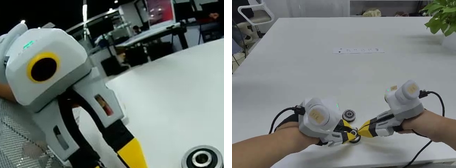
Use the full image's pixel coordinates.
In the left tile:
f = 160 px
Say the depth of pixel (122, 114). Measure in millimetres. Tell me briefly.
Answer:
In camera coordinates, pixel (122, 114) has a depth of 139 millimetres.
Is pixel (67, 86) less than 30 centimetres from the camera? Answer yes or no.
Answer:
Yes
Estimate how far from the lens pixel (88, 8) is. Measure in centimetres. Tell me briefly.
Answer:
The z-distance from the camera to pixel (88, 8) is 466.1 centimetres.
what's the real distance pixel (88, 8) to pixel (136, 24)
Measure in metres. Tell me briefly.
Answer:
A string stretched from pixel (88, 8) to pixel (136, 24) would measure 1.647 metres.
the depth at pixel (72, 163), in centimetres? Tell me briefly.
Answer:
The camera sees pixel (72, 163) at a depth of 12.3 centimetres.
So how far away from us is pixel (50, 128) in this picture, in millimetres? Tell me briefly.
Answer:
Relative to the camera, pixel (50, 128) sits at a depth of 135 millimetres.
